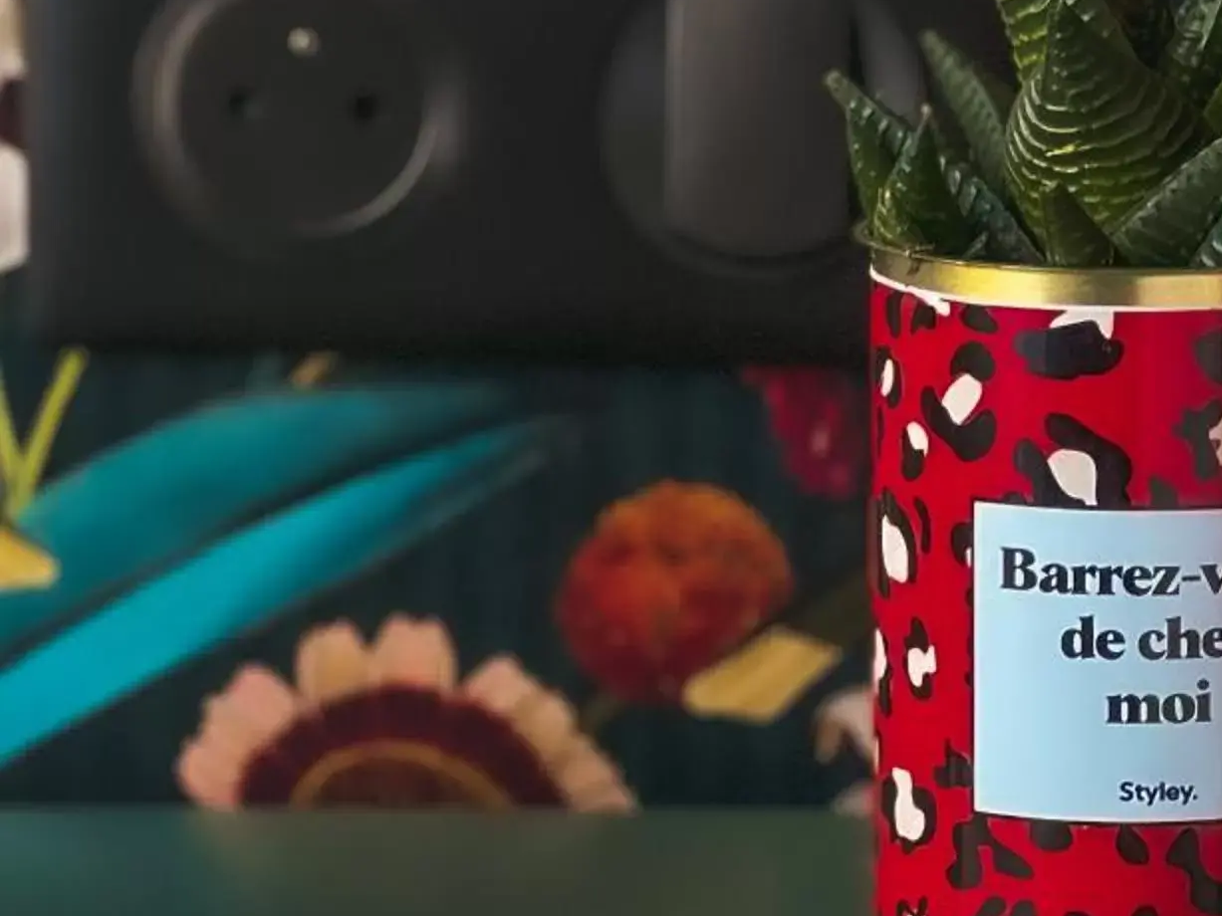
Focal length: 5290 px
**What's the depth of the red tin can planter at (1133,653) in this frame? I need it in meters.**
around 0.705 m

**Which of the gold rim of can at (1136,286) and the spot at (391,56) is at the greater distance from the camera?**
the spot at (391,56)

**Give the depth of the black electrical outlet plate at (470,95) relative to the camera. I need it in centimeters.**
around 81.4 cm

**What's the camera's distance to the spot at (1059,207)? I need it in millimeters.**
around 717 mm

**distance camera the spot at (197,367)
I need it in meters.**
around 0.832 m

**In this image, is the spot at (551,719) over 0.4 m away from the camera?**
yes

